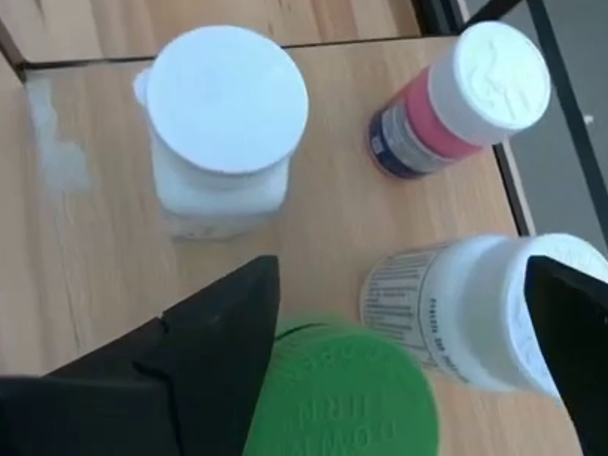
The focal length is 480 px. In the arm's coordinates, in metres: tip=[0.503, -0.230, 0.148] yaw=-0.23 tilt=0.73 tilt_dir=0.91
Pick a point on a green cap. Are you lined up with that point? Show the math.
Green cap: at (342, 389)
Where the gripper would land if lowered vertically: (306, 298)
Error right in the image ~ -0.015 m (as if seen from straight overhead; perspective puts the point's pixel right of the landing spot)
Error up in the image ~ -0.024 m
Image right, in the arm's axes = (cos(yaw), sin(yaw)) = (cos(-0.23), sin(-0.23)) = (0.974, -0.228)
Image up, in the arm's axes = (-sin(yaw), cos(yaw)) = (0.228, 0.974)
Move = error right * image right + error up * image up = -0.015 * (0.974, -0.228) + (-0.024) * (0.228, 0.974) = (-0.020, -0.020) m
Target = tip + move = (0.503, -0.230) + (-0.020, -0.020) = (0.483, -0.250) m
Distance to move = sqrt((-0.020)**2 + (-0.020)**2) = 0.028 m
Lined up (within 0.02 m)? 0.028 >= 0.02, so no
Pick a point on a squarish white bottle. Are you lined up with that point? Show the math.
Squarish white bottle: at (221, 128)
Where the gripper would land if lowered vertically: (306, 298)
Error right in the image ~ -0.043 m
Error up in the image ~ 0.034 m
Image right, in the arm's axes = (cos(yaw), sin(yaw)) = (cos(-0.23), sin(-0.23)) = (0.974, -0.228)
Image up, in the arm's axes = (-sin(yaw), cos(yaw)) = (0.228, 0.974)
Move = error right * image right + error up * image up = -0.043 * (0.974, -0.228) + 0.034 * (0.228, 0.974) = (-0.034, 0.043) m
Target = tip + move = (0.503, -0.230) + (-0.034, 0.043) = (0.469, -0.187) m
Distance to move = sqrt((-0.034)**2 + 0.043**2) = 0.055 m
Lined up (within 0.02 m)? 0.055 >= 0.02, so no
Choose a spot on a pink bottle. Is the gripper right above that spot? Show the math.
Pink bottle: at (464, 97)
Where the gripper would land if lowered vertically: (306, 298)
Error right in the image ~ 0.031 m
Error up in the image ~ 0.060 m
Image right, in the arm's axes = (cos(yaw), sin(yaw)) = (cos(-0.23), sin(-0.23)) = (0.974, -0.228)
Image up, in the arm's axes = (-sin(yaw), cos(yaw)) = (0.228, 0.974)
Move = error right * image right + error up * image up = 0.031 * (0.974, -0.228) + 0.060 * (0.228, 0.974) = (0.044, 0.051) m
Target = tip + move = (0.503, -0.230) + (0.044, 0.051) = (0.547, -0.179) m
Distance to move = sqrt(0.044**2 + 0.051**2) = 0.067 m
Lined up (within 0.02 m)? 0.067 >= 0.02, so no
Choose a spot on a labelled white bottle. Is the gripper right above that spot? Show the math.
Labelled white bottle: at (488, 315)
Where the gripper would land if lowered vertically: (306, 298)
Error right in the image ~ 0.030 m
Error up in the image ~ -0.008 m
Image right, in the arm's axes = (cos(yaw), sin(yaw)) = (cos(-0.23), sin(-0.23)) = (0.974, -0.228)
Image up, in the arm's axes = (-sin(yaw), cos(yaw)) = (0.228, 0.974)
Move = error right * image right + error up * image up = 0.030 * (0.974, -0.228) + (-0.008) * (0.228, 0.974) = (0.027, -0.015) m
Target = tip + move = (0.503, -0.230) + (0.027, -0.015) = (0.530, -0.245) m
Distance to move = sqrt(0.027**2 + (-0.015)**2) = 0.031 m
Lined up (within 0.02 m)? 0.031 >= 0.02, so no
